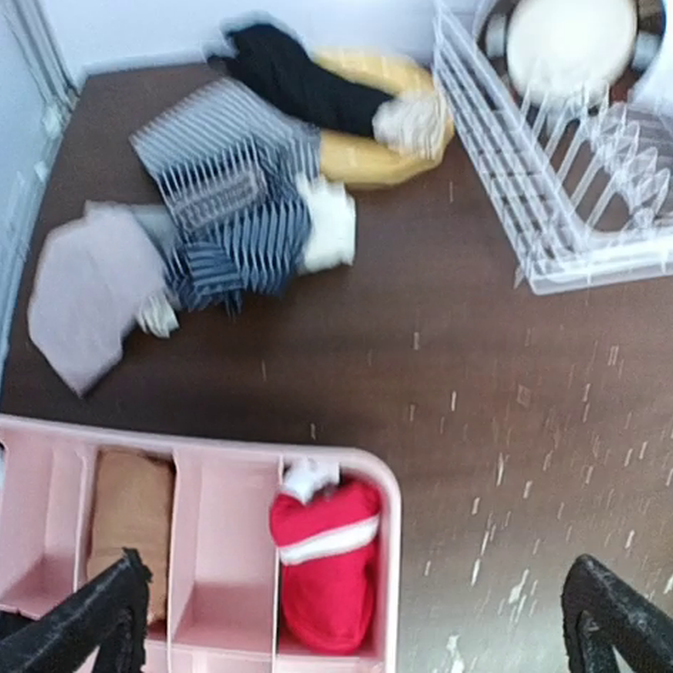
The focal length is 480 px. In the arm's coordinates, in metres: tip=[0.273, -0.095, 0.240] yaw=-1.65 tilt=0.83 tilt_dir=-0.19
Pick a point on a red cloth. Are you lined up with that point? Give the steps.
Red cloth: pixel (325, 538)
Where the gripper would land if lowered vertically: (323, 553)
Offset right in the picture ≈ 0.001 m
Offset up in the picture ≈ 0.008 m
Picture right, in the arm's axes = (cos(yaw), sin(yaw)) = (cos(-1.65), sin(-1.65)) = (-0.079, -0.997)
Picture up, in the arm's axes = (-sin(yaw), cos(yaw)) = (0.997, -0.079)
Move = offset right × picture right + offset up × picture up = 0.001 × (-0.079, -0.997) + 0.008 × (0.997, -0.079) = (0.008, -0.002) m
Target = tip + move = (0.273, -0.095) + (0.008, -0.002) = (0.281, -0.097) m
Length of the move = √(0.008² + (-0.002)²) = 0.008 m
Lined up (within 0.02 m)? 0.008 < 0.02, so yes
